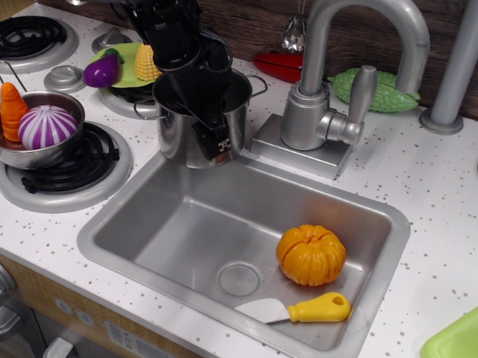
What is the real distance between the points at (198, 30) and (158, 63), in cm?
4.1
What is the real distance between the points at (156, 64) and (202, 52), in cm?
3.7
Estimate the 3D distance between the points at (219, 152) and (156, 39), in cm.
13.1
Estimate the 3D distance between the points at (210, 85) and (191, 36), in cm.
4.8
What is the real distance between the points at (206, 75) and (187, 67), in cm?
2.7
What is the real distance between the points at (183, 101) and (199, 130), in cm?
2.8
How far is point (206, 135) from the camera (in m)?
0.458
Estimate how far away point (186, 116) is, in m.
0.508
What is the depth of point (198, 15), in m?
0.410
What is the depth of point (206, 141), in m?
0.463
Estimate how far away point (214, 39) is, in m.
0.421
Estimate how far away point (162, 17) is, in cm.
39.5
